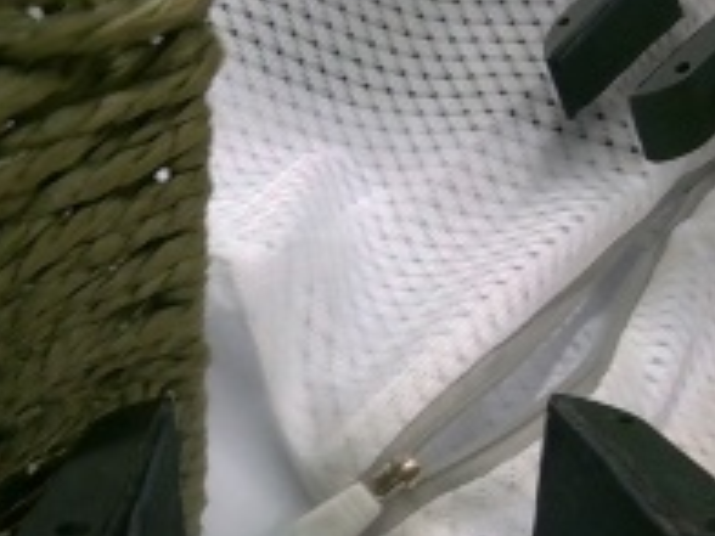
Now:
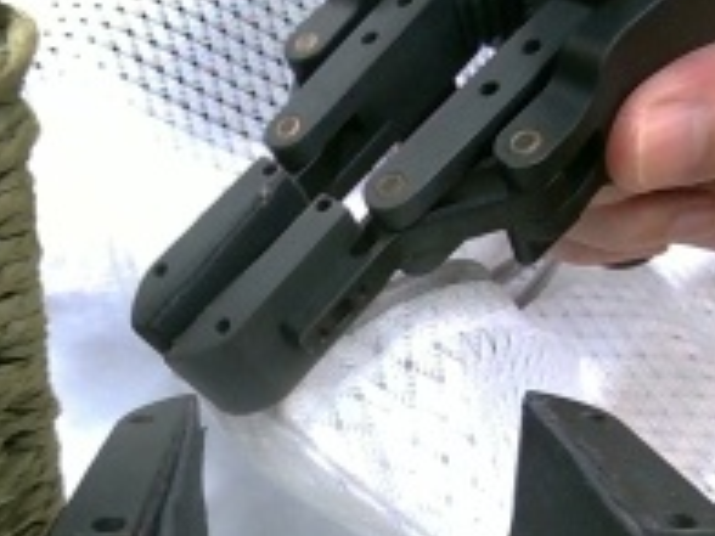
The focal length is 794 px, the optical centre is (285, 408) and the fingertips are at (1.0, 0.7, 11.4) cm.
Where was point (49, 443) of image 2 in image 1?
[198, 392]
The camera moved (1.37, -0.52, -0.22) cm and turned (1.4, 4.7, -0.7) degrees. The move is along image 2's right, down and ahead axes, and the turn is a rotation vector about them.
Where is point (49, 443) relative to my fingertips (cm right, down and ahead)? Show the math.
Same point in image 1: (198, 392)
Lens distortion: small
With the camera's turn undone = (198, 392) rotated by (-1.4, -4.7, 0.7) degrees = (131, 410)
Parallax in x = 131 − 49 = 82 px
Pixels from centre = 131 − 285 = -154 px
Depth = (focal length × move right − pixels from centre × move ahead) ÷ parallax = (794 × 1.37 − (-154) × (-0.22)) ÷ 82 = (1087.78 − 33.88) ÷ 82 = 1053.9 ÷ 82 = 12.9 cm
Right of the camera = (x − centre x) × depth ÷ focal length = (49 − 285) × 12.9 ÷ 794 = -3.8 cm
Down from the camera = (y − centre y) × depth ÷ focal length = (443 − 408) × 12.9 ÷ 794 = 0.6 cm
From the fingertips = (right, down, depth) − fingertips = (-3.8, 0.6, 12.9) − (1.0, 0.7, 11.4) = (-4.8, -0.1, 1.5) cm
Between the fingers? no
